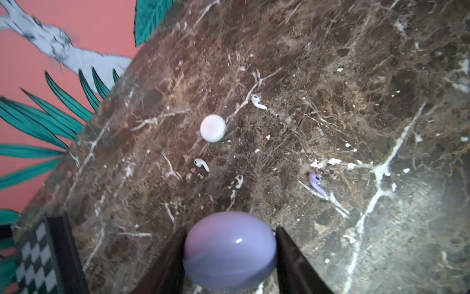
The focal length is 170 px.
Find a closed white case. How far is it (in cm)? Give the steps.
Pixel: (213, 128)
Opposite edges: (201, 122), (224, 134)
Span in pixels = √((224 − 201)² + (134 − 122)²) = 26 px
True span ≈ 4.9 cm
Distance from the camera = focal length × true span / span in pixels = 170 × 4.9 / 26 = 32.0 cm
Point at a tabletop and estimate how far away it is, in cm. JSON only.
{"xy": [356, 76], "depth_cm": 25.1}
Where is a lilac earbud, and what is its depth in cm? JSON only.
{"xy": [316, 184], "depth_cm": 23.1}
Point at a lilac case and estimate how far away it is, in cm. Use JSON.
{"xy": [230, 254], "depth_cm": 7.1}
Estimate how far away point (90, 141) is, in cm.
45.5
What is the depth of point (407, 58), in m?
0.233
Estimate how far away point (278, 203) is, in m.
0.247
